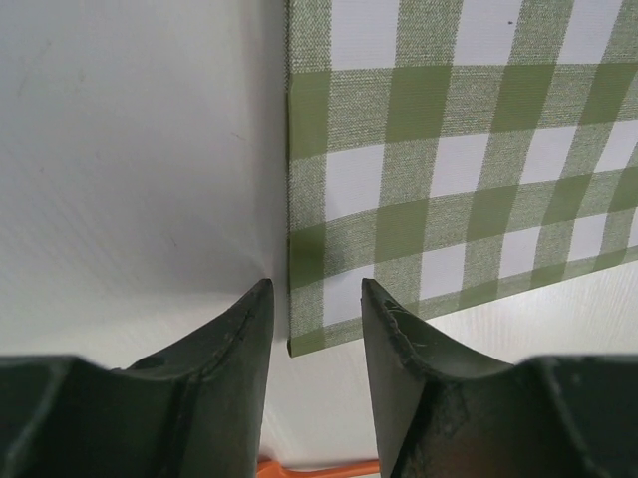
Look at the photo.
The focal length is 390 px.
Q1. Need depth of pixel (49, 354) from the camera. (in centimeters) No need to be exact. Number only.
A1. 13

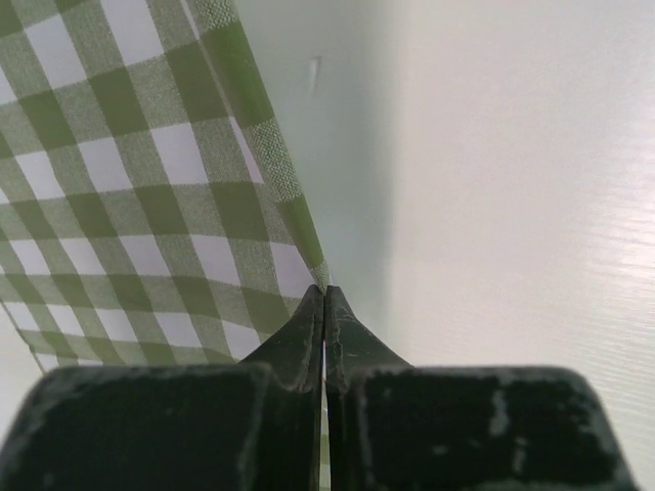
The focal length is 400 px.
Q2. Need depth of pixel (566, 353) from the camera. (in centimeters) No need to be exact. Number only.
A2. 15

